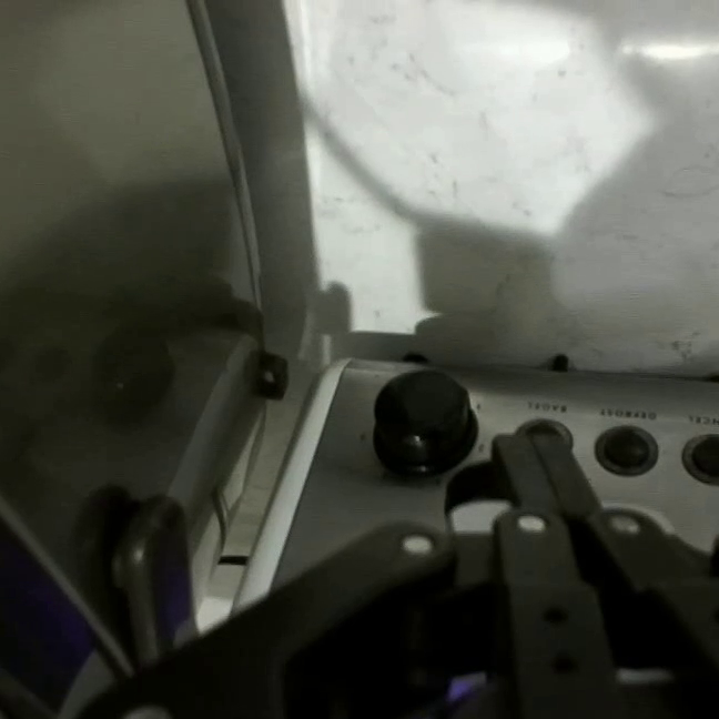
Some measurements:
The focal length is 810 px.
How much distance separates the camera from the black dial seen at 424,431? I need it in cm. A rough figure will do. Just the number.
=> 22
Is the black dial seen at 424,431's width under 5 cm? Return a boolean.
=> true
